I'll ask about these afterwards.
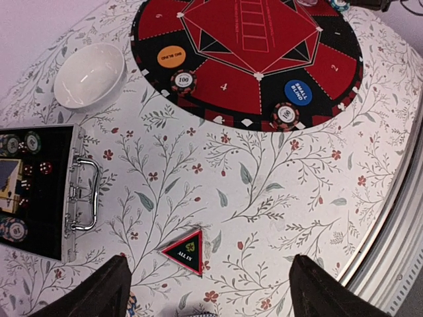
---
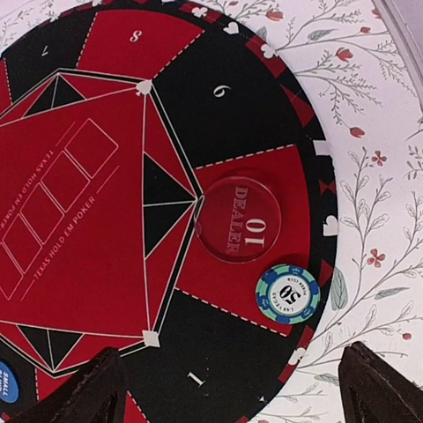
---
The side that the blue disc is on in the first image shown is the right.
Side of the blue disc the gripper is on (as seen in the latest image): right
